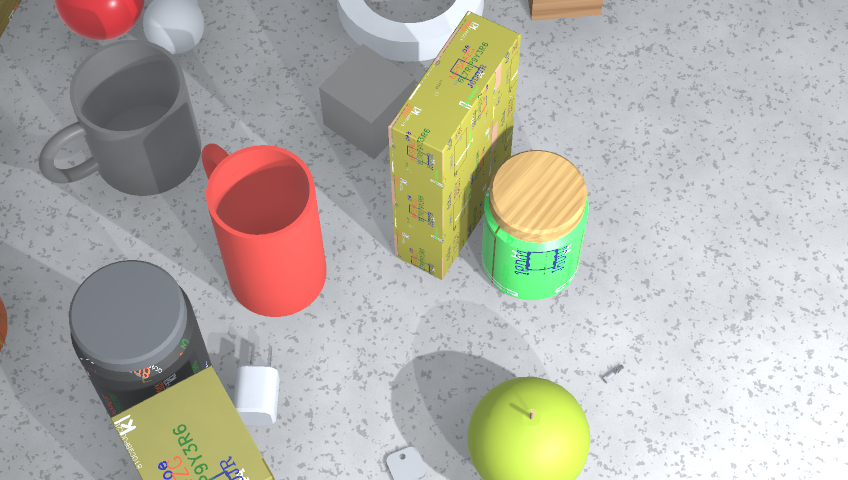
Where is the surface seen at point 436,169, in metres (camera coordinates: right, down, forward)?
(0.007, -0.041, 0.867)

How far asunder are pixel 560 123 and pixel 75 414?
38.9 cm

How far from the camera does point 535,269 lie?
937 mm

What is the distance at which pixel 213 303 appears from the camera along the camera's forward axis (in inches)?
38.76

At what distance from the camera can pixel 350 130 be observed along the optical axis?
1.027 metres

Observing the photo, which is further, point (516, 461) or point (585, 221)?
point (585, 221)

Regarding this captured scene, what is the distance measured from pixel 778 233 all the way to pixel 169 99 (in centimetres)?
43.3

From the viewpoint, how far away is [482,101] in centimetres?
87.5

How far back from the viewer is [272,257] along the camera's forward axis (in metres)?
0.905

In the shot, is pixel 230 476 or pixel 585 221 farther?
pixel 585 221

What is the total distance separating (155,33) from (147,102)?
0.049m

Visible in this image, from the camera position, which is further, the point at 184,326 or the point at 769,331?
the point at 769,331

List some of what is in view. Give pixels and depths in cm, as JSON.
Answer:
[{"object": "jar", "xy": [134, 333], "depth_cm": 84.1}, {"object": "box", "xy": [452, 142], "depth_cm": 85.5}]

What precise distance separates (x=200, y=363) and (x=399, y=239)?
161 millimetres

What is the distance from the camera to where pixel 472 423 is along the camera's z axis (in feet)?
2.924

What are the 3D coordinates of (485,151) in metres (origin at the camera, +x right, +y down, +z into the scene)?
(0.039, -0.056, 0.937)

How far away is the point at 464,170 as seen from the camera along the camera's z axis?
91.0 cm

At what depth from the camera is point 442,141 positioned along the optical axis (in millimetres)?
849
